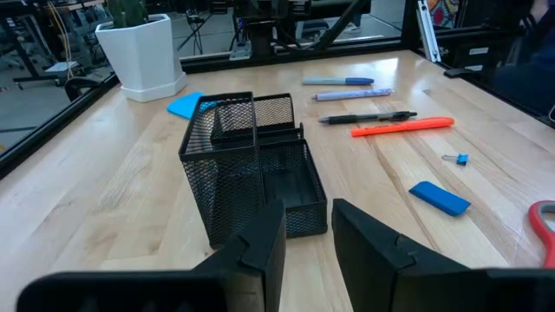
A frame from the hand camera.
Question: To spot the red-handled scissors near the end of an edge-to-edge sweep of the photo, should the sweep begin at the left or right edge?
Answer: left

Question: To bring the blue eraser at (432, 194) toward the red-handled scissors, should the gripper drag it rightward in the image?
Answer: yes

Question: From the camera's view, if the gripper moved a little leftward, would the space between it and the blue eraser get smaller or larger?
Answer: larger

